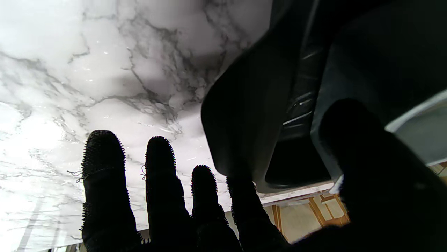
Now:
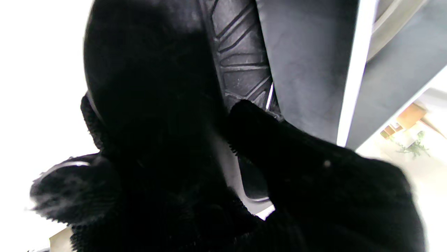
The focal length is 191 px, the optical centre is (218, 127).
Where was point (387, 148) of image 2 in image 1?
out of view
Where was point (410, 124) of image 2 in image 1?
out of view
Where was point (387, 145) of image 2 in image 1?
out of view
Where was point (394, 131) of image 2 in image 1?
out of view
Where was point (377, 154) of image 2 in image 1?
out of view
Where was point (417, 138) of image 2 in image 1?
out of view
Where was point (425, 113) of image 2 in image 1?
out of view
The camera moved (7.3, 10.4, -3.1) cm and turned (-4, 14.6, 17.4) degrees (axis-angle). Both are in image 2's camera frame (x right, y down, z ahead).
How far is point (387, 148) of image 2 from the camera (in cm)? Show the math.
In image 1: out of view, so can't triangulate
Depth by eye: about 82.3 cm
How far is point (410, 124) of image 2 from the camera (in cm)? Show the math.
In image 1: out of view, so can't triangulate
Depth by eye: about 85.4 cm
